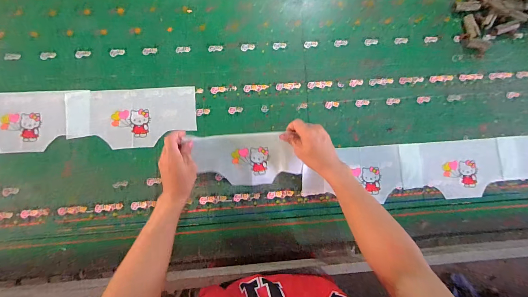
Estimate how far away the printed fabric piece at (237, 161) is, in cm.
59.2
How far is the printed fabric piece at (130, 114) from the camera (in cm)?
60.7
